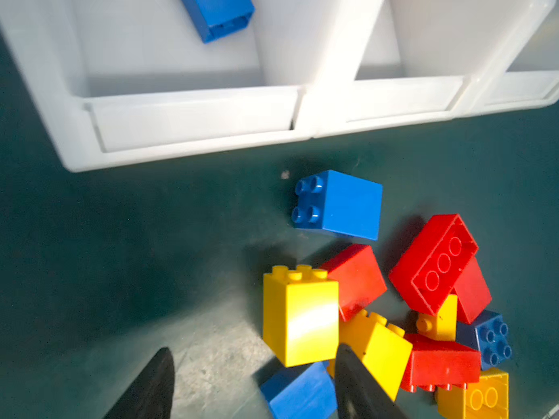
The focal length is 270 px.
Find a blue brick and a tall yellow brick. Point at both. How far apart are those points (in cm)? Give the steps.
Blue brick: at (298, 396), depth ≈ 15.3 cm
Tall yellow brick: at (300, 316), depth ≈ 14.0 cm
Gap across the image ≈ 4.8 cm
Depth gap = 15.3 - 14.0 = 1.3 cm
Total distance = √(gap across the image² + depth gap²) = √(4.8² + 1.3²) = 5.0 cm
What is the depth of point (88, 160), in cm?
10.8
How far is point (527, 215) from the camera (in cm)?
25.7
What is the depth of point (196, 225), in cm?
15.4
